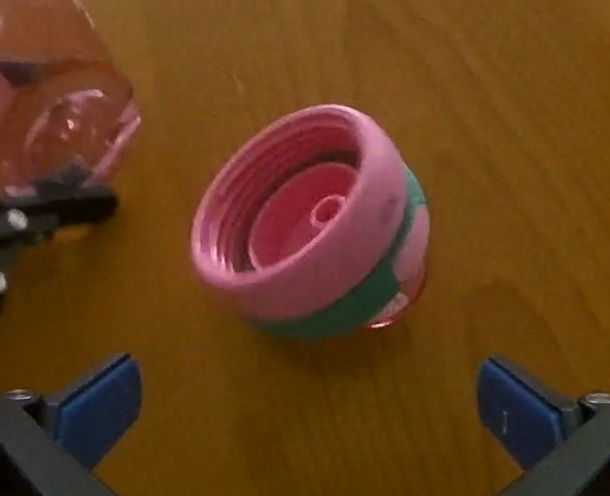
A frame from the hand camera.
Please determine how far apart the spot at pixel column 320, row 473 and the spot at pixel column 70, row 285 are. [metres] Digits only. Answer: 0.128
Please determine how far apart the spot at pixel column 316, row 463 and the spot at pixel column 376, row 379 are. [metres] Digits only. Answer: 0.036
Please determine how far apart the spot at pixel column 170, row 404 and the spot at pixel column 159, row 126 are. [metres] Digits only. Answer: 0.128
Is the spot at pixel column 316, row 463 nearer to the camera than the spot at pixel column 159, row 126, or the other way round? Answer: spot at pixel column 316, row 463
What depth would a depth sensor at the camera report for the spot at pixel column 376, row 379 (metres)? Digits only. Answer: 0.206
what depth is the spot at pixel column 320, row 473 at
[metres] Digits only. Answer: 0.195
